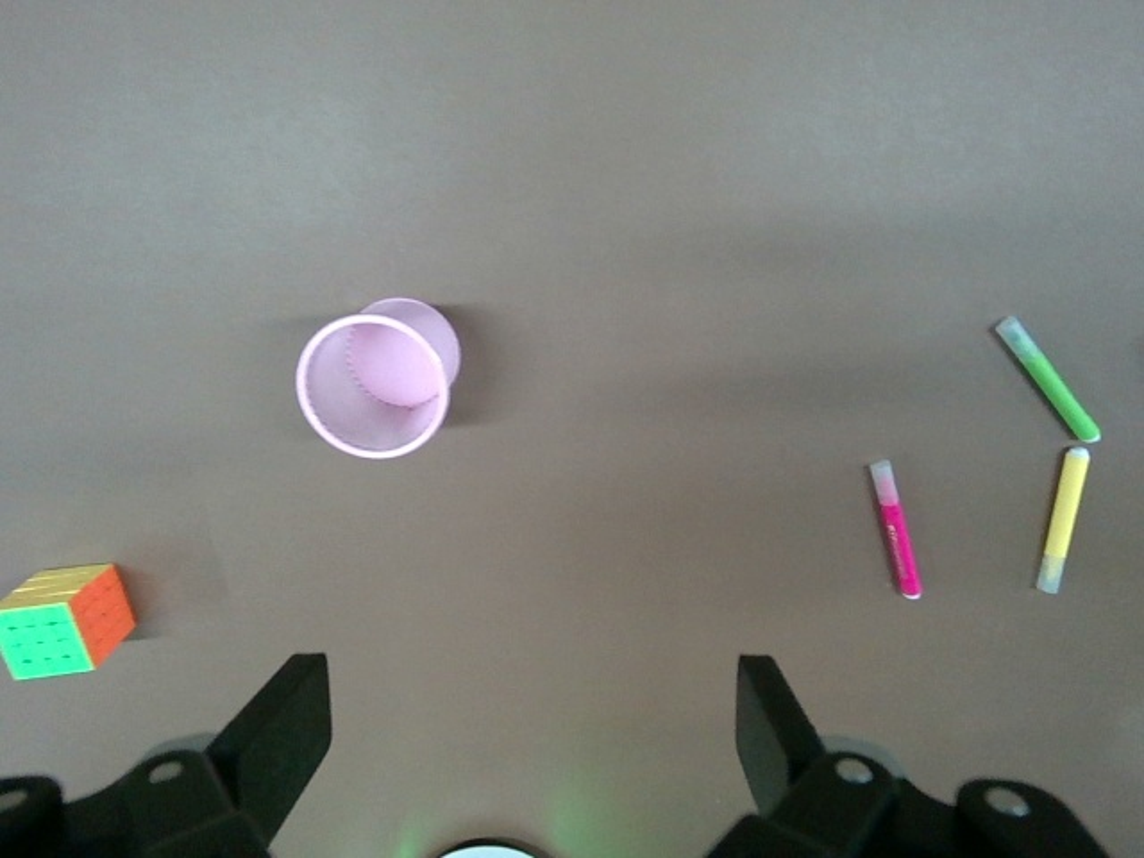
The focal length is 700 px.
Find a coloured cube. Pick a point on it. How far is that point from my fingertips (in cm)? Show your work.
Where the fingertips would meet: at (533, 698), depth ≈ 16.4 cm
Coloured cube: at (65, 617), depth ≈ 50.3 cm
Forward = object depth − fingertip depth = 50.3 − 16.4 = 33.9 cm
Right of the fingertips ≈ -36.5 cm
Down from the fingertips ≈ 7.0 cm
Straight-line distance = √(forward² + right² + down²) = √(33.9² + (-36.5)² + 7.0²) = 50.3 cm
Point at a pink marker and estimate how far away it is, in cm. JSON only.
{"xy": [883, 474], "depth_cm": 55.5}
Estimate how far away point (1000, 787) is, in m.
0.100
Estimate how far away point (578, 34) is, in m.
0.447
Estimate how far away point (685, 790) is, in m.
0.656
